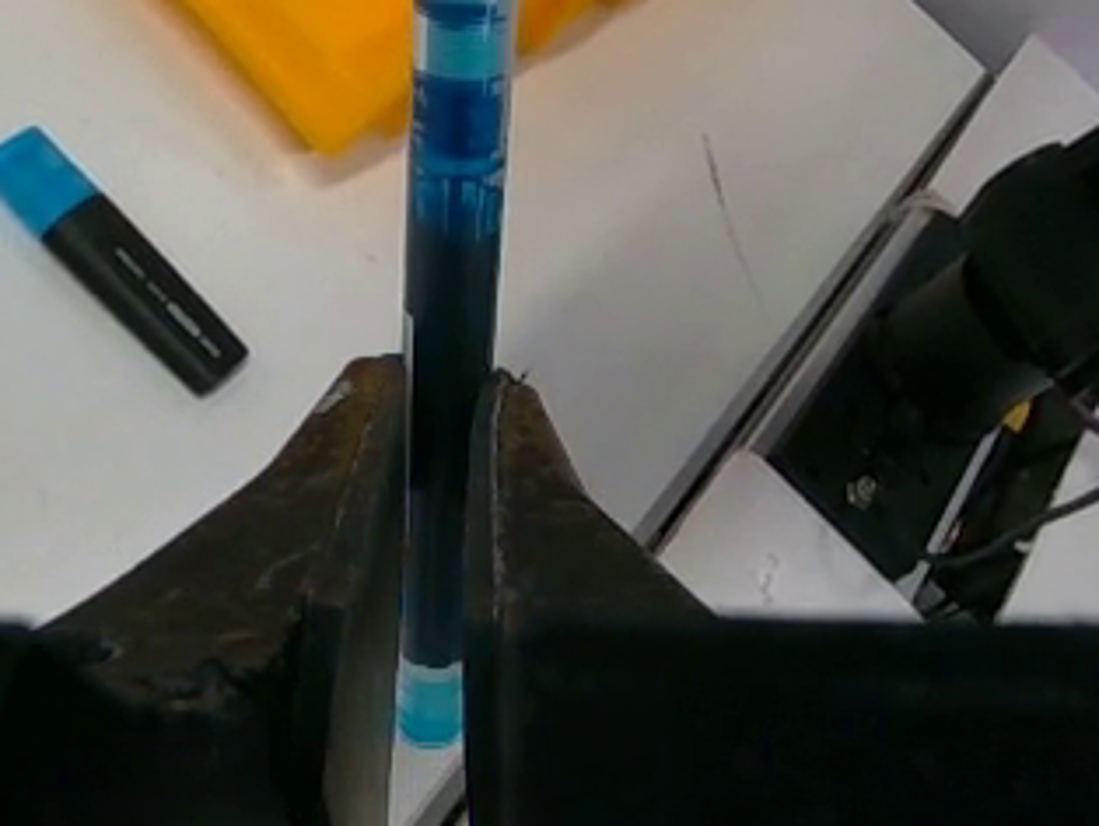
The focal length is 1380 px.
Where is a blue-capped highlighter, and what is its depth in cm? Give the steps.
Location: (50, 194)
Endpoints: (3, 145), (226, 377)
Size in pixels = √((226 − 3)² + (377 − 145)²) = 322 px
Actual size ≈ 10.4 cm
Depth = focal length × actual size / size in pixels = 1380 × 10.4 / 322 = 44.6 cm
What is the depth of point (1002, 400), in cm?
54.6
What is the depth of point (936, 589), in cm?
54.2
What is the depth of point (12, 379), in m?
0.418
